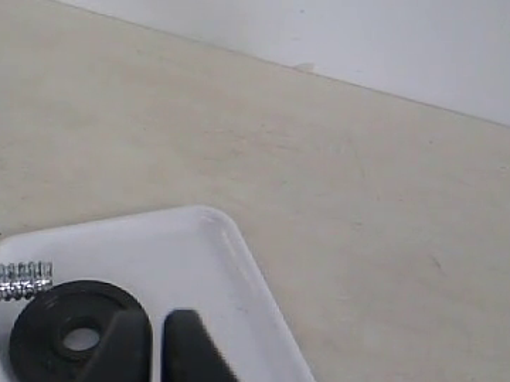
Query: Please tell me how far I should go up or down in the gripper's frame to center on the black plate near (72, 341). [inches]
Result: down by 7.8
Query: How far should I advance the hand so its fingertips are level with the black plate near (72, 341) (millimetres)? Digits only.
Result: 298
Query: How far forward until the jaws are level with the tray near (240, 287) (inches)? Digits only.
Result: 13.6
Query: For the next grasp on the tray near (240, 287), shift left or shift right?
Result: right
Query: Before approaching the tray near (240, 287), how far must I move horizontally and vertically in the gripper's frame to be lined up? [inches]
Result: right by 2.3 / down by 7.3
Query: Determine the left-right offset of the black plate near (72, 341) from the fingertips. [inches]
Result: left by 2.3
